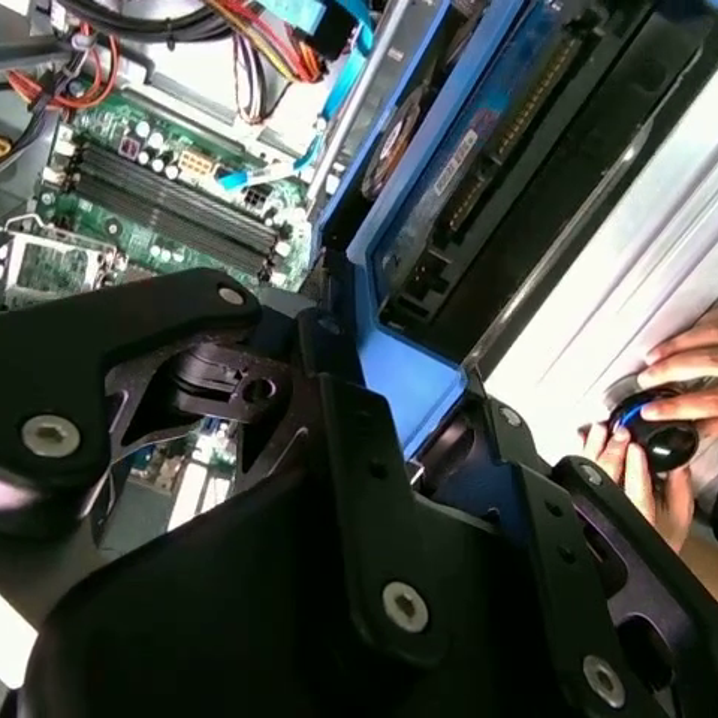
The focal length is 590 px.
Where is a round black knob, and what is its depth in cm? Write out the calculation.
Position in the image: (670, 442)
Opposite edges: (636, 393), (672, 469)
Size in pixels = sqrt((672 - 636)**2 + (469 - 393)**2) = 84 px
Physical size ~ 6.3 cm
Depth = focal length * physical size / size in pixels = 590 * 6.3 / 84 = 44.2 cm
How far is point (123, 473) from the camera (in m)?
0.438
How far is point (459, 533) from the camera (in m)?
0.089
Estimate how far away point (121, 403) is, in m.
0.091
